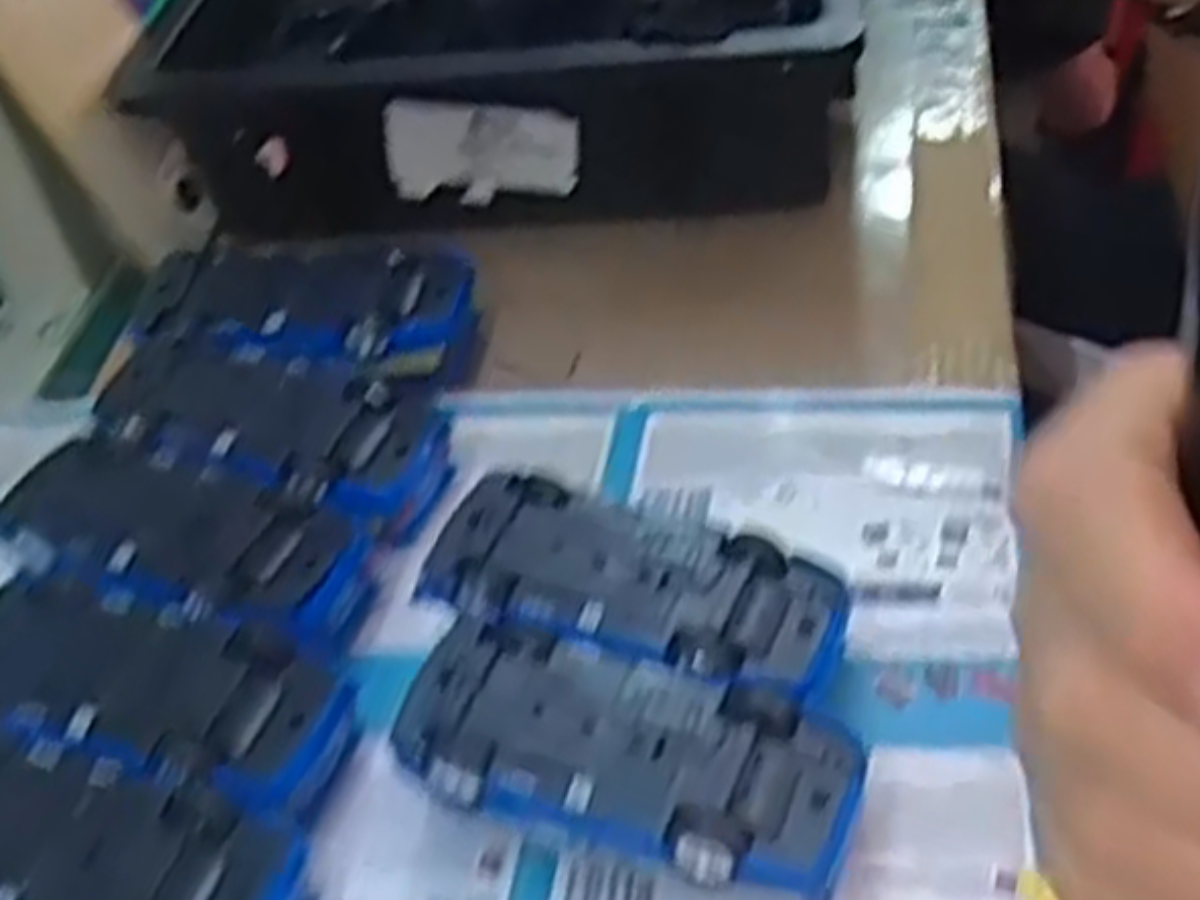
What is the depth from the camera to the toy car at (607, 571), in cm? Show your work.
Opposite edges: (443, 526), (845, 638)
Actual size parallel to the image plane ~ 12.8 cm
Size in pixels = sqrt((845 - 443)**2 + (638 - 526)**2) = 417 px
Focal length ~ 1510 px
Depth = focal length * actual size / size in pixels = 1510 * 12.8 / 417 = 46.4 cm
